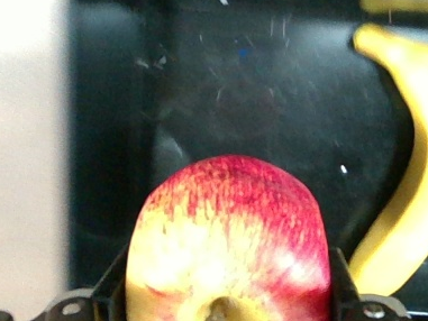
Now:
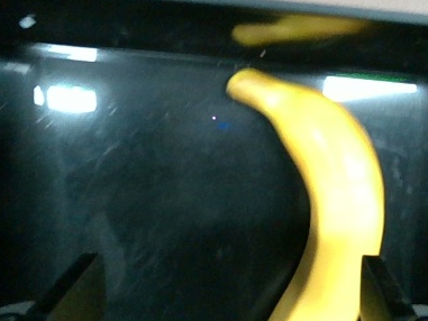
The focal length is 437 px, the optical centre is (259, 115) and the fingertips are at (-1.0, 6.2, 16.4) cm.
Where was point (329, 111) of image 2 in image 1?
out of view
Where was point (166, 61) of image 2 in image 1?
[302, 18]
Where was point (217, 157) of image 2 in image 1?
[340, 96]
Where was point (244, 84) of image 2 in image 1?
[367, 41]
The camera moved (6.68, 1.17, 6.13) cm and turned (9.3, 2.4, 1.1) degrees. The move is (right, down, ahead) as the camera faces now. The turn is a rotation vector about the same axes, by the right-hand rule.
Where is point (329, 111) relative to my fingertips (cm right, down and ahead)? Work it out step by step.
In image 1: out of view, so can't triangulate
Depth by eye: about 21.6 cm
Right of the camera = (x - centre x) * depth / focal length = (329 - 259) * 21.6 / 437 = 3.5 cm
Down from the camera = (y - centre y) * depth / focal length = (111 - 115) * 21.6 / 437 = -0.2 cm
From the fingertips = (right, down, depth) - fingertips = (3.5, -0.2, 21.6) - (-1.0, 6.2, 16.4) = (4.5, -6.4, 5.2) cm
Is that point where the fingertips would close? no
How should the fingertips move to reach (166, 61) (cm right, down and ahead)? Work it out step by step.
In image 1: (302, 18)
Lens distortion: small
With the camera's turn undone = (302, 18) rotated by (-9.3, -2.4, -1.1) degrees = (282, 90)
Disparity in x = 282 - 166 = 116 px
Pixels from centre = 282 - 259 = 23 px
Depth = (focal length * move right - pixels from centre * move ahead) / disparity = (437 * 6.68 - 23 * 6.13) / 116 = (2919.16 - 140.99) / 116 = 2778.17 / 116 = 23.9 cm
Right of the camera = (x - centre x) * depth / focal length = (166 - 259) * 23.9 / 437 = -5.1 cm
Down from the camera = (y - centre y) * depth / focal length = (61 - 115) * 23.9 / 437 = -3.0 cm
From the fingertips = (right, down, depth) - fingertips = (-5.1, -3.0, 23.9) - (-1.0, 6.2, 16.4) = (-4.1, -9.2, 7.5) cm
Is that point where the fingertips would close? no
